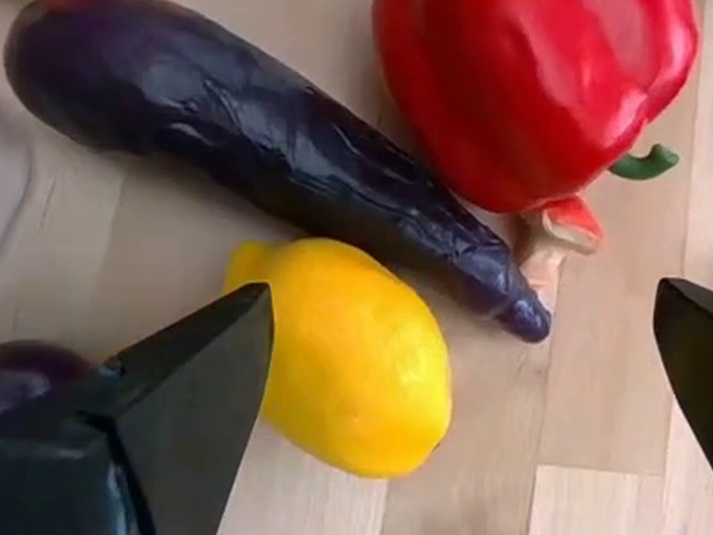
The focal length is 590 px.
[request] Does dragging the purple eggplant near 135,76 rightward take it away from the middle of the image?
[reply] no
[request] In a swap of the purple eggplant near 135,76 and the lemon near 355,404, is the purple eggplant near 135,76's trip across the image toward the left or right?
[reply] right
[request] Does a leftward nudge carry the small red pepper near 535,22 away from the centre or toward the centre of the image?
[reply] toward the centre
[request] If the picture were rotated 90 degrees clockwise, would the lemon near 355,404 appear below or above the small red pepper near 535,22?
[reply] above
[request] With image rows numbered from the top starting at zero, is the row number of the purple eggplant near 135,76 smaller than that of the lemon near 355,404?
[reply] yes
